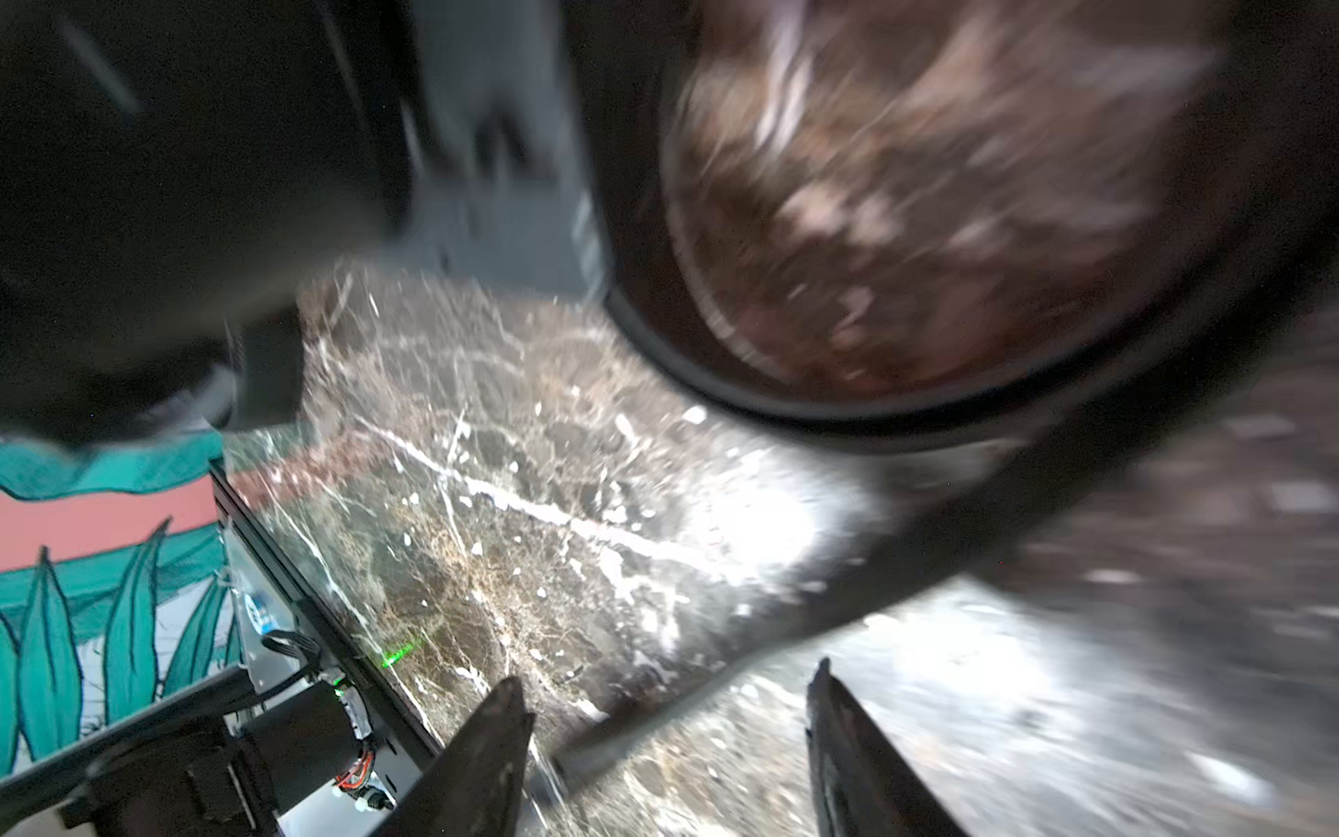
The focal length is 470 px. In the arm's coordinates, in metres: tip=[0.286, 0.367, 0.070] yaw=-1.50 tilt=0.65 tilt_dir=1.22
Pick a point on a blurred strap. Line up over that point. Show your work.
Blurred strap: pixel (723, 674)
Spot straight below the gripper: (772, 577)
Offset right in the image: about -0.016 m
Offset up in the image: about -0.038 m
Image right, in the arm's axes = (cos(yaw), sin(yaw)) = (cos(-1.50), sin(-1.50)) = (0.071, -0.997)
Image up, in the arm's axes = (-sin(yaw), cos(yaw)) = (0.997, 0.071)
Move = offset right * image right + offset up * image up = -0.016 * (0.071, -0.997) + (-0.038) * (0.997, 0.071) = (-0.039, 0.013) m
New position = tip + move = (0.286, 0.367) + (-0.039, 0.013) = (0.247, 0.380) m
Distance to move = sqrt((-0.039)^2 + 0.013^2) = 0.041 m
Lined up before moving (within 0.02 m)? 0.041 >= 0.02, so no
